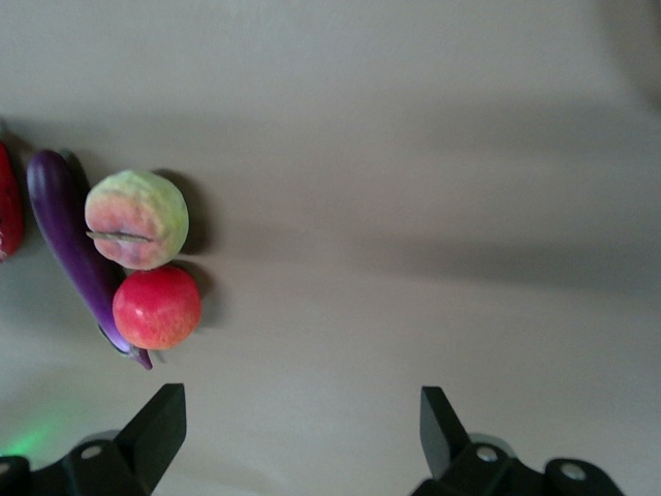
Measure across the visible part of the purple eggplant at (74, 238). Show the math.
Physical size ≈ 22.2 cm
Endpoints: (36, 154), (129, 357)
Apparent size = √((129 − 36)² + (357 − 154)²) = 223 px
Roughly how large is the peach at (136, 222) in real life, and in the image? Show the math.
Physical size ≈ 7.9 cm
Endpoints: (136, 171), (136, 269)
Apparent size = 269 − 171 = 98 px
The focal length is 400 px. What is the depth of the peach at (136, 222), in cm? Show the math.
Depth = focal length × physical size / apparent size = 400 × 7.9 / 98 = 32.2 cm
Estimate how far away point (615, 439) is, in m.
0.352
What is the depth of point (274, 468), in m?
0.498
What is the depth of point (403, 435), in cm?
41.6
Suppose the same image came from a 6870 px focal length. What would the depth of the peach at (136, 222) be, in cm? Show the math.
Depth = focal length × physical size / apparent size = 6870 × 7.9 / 98 = 553.8 cm
